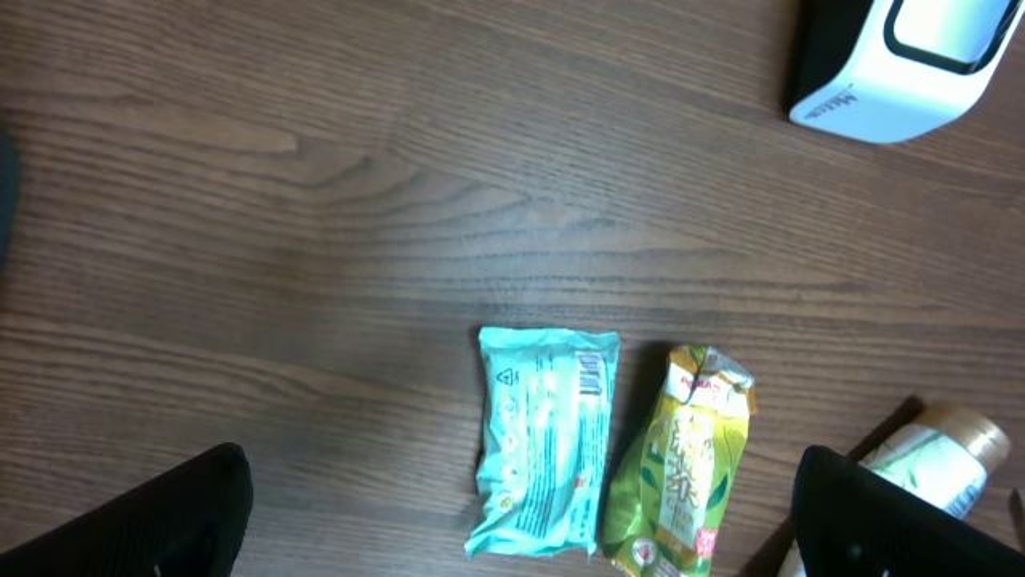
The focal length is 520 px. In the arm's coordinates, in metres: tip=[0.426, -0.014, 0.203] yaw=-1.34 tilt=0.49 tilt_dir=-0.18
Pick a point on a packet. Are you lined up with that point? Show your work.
Packet: pixel (550, 366)
Spot straight below the gripper: (439, 343)
Gap right in the image ~ 0.059 m
Gap up in the image ~ -0.011 m
Image right, in the arm's axes = (cos(yaw), sin(yaw)) = (cos(-1.34), sin(-1.34)) = (0.229, -0.973)
Image up, in the arm's axes = (-sin(yaw), cos(yaw)) = (0.973, 0.229)
Move = gap right * image right + gap up * image up = 0.059 * (0.229, -0.973) + (-0.011) * (0.973, 0.229) = (0.003, -0.060) m
New position = tip + move = (0.426, -0.014) + (0.003, -0.060) = (0.429, -0.074) m
Length of the move = sqrt(0.003**2 + (-0.060)**2) = 0.060 m
Lined up (within 0.02 m)? 0.060 >= 0.02, so no
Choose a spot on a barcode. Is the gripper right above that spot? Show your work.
Barcode: pixel (593, 363)
Spot straight below the gripper: (439, 343)
Gap right in the image ~ 0.085 m
Gap up in the image ~ -0.010 m
Image right, in the arm's axes = (cos(yaw), sin(yaw)) = (cos(-1.34), sin(-1.34)) = (0.229, -0.973)
Image up, in the arm's axes = (-sin(yaw), cos(yaw)) = (0.973, 0.229)
Move = gap right * image right + gap up * image up = 0.085 * (0.229, -0.973) + (-0.010) * (0.973, 0.229) = (0.010, -0.085) m
New position = tip + move = (0.426, -0.014) + (0.010, -0.085) = (0.436, -0.099) m
Length of the move = sqrt(0.010**2 + (-0.085)**2) = 0.086 m
Lined up (within 0.02 m)? 0.086 >= 0.02, so no
